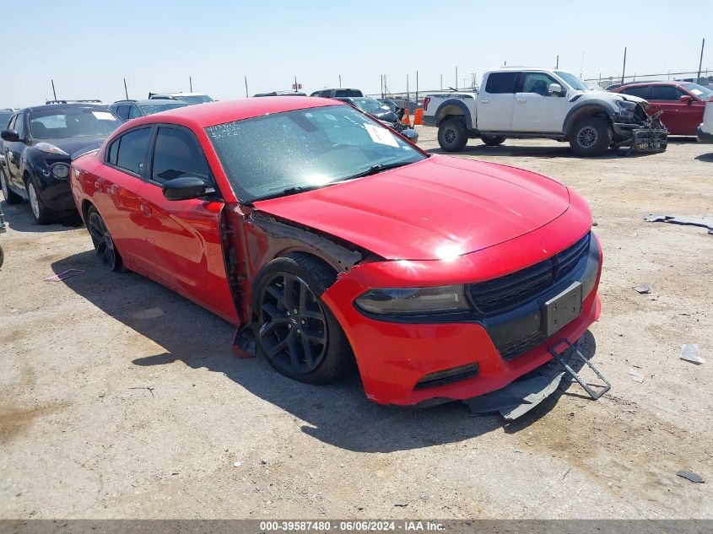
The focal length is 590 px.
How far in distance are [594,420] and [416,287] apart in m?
1.14

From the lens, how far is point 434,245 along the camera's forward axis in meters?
2.92

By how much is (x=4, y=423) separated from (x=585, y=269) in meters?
3.44

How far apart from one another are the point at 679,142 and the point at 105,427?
15954 millimetres

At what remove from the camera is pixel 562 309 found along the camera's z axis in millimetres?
3086

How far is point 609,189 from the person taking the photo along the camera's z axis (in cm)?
890

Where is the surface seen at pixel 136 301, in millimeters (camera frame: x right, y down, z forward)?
(-1939, 305, 5168)

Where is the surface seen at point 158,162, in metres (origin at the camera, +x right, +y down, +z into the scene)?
(-1.56, -0.82, 4.62)

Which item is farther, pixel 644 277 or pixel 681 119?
pixel 681 119

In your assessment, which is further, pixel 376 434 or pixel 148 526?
pixel 376 434

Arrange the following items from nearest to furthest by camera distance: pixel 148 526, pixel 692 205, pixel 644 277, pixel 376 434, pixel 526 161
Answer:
pixel 148 526
pixel 376 434
pixel 644 277
pixel 692 205
pixel 526 161

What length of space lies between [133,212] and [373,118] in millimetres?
2143

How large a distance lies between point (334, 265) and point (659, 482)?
5.80 feet

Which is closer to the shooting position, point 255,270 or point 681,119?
point 255,270

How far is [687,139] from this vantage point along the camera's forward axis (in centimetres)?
1557

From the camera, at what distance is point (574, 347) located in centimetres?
334

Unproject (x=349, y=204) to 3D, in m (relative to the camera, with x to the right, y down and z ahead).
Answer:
(-0.04, -0.36, 3.41)

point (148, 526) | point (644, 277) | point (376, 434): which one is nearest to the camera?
point (148, 526)

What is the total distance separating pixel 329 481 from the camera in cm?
265

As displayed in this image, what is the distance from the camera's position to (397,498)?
8.22 feet

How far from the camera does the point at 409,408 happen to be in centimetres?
298

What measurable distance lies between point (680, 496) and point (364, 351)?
1.48 metres

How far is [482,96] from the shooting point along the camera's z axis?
46.8ft
